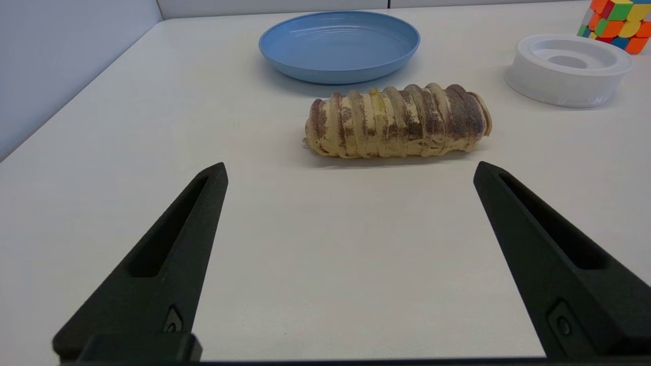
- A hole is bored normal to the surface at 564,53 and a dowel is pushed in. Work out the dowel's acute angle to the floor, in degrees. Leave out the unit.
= 68
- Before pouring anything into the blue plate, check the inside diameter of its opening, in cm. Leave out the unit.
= 18
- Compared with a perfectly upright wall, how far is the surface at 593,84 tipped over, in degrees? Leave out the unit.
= 0
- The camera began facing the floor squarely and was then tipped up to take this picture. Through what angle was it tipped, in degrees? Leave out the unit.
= 48
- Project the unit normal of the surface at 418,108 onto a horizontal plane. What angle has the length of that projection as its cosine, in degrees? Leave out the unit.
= 74
